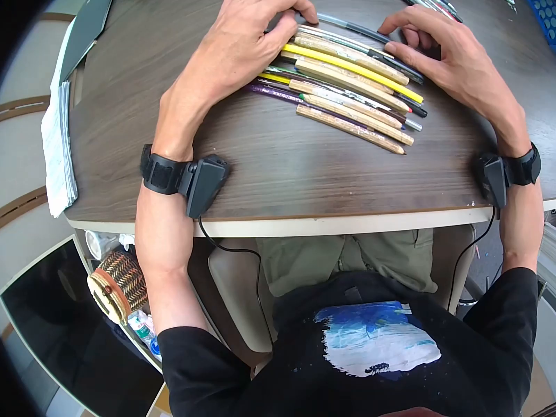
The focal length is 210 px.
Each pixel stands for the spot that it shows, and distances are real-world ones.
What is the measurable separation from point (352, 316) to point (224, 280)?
294 millimetres

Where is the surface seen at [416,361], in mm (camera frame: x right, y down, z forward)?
(157, 184, 163)

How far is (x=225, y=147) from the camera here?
230mm

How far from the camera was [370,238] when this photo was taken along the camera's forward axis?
0.378 m

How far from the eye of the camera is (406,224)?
0.223 meters

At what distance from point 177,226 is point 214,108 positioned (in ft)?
0.459

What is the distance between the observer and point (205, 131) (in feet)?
0.755

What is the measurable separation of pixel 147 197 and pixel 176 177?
0.045 metres

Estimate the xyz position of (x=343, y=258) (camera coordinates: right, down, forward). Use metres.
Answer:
(0.128, 0.098, 0.399)

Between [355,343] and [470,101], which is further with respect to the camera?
[355,343]

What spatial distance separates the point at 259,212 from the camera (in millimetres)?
246

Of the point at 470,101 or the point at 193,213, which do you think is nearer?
the point at 470,101

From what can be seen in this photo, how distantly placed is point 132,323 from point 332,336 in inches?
28.90

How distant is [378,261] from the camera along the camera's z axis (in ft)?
1.196

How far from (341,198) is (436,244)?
12.38 inches

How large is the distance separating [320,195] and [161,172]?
166 millimetres

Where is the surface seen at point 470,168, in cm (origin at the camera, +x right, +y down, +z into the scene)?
(22.5, -4.9, 17.2)

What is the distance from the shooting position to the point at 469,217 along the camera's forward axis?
19.8 cm

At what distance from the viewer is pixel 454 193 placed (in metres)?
0.187

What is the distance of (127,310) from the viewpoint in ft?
1.330
